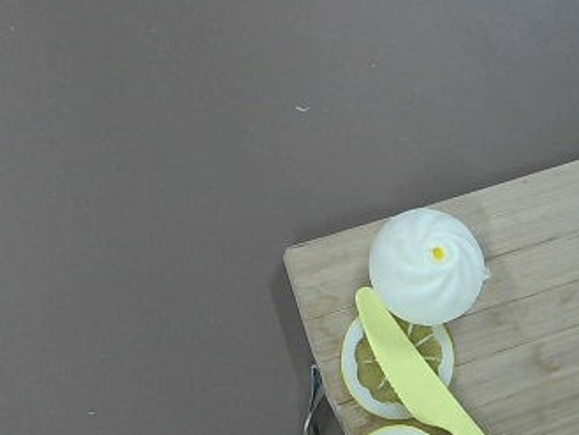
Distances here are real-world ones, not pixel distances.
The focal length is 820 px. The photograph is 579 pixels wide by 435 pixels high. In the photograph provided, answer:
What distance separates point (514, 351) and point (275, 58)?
216mm

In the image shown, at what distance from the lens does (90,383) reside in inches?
17.20

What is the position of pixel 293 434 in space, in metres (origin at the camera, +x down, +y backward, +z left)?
(0.110, -0.433, -0.002)

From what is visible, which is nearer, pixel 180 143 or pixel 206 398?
pixel 206 398

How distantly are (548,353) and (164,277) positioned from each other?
0.21 meters

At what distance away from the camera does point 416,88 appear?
0.49 m

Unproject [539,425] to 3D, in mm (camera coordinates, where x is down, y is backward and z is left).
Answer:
(106, -424, -128)

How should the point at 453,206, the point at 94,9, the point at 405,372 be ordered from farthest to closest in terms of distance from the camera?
1. the point at 94,9
2. the point at 453,206
3. the point at 405,372

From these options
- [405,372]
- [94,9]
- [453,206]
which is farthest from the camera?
[94,9]

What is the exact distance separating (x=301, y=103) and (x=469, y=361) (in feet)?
0.57

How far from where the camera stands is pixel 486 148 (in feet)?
1.57

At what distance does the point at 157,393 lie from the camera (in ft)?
1.43

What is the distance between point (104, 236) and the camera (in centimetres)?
45.7

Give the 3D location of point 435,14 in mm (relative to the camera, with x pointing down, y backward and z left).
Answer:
(-126, -500, -91)

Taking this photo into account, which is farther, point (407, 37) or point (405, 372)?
point (407, 37)

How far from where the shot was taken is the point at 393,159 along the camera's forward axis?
0.47 metres

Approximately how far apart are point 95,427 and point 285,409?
9.7 centimetres

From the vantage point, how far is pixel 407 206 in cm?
46.6

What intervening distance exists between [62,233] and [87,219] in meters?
0.01

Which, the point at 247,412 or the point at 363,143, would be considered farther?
the point at 363,143

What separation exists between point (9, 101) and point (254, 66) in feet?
0.47

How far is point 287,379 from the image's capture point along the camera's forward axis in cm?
44.0

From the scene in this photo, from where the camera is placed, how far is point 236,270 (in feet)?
1.49
